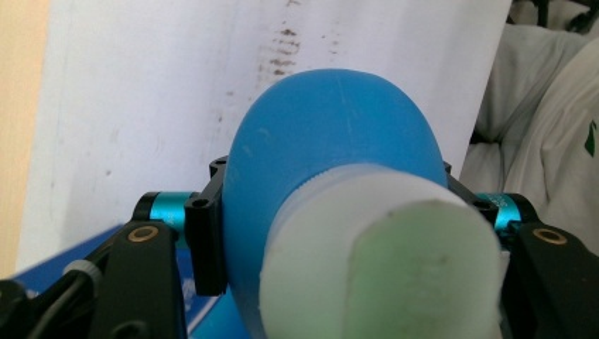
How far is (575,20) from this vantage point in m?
0.890

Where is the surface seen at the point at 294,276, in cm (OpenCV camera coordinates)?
(-0.1, 1.8, 5.3)

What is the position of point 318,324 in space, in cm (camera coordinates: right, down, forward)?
(0.3, 2.6, 5.2)

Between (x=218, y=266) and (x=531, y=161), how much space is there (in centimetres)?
51.0

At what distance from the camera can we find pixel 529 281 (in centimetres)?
6.4

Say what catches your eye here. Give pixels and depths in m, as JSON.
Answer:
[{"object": "cap", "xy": [416, 269], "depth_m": 0.052}, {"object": "domed shoulder", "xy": [332, 133], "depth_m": 0.078}]

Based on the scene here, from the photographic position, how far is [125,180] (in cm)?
36.3

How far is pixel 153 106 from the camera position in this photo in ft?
1.158

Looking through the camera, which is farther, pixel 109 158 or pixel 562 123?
pixel 562 123

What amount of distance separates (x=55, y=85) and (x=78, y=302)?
0.387m

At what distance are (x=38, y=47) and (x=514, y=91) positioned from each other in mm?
652

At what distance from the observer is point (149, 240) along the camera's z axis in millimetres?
71

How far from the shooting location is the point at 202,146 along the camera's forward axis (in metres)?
0.360

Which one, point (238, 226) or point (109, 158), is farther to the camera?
point (109, 158)

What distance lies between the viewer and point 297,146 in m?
0.078

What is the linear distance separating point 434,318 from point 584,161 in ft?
1.597

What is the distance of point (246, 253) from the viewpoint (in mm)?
80

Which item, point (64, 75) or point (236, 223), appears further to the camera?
point (64, 75)
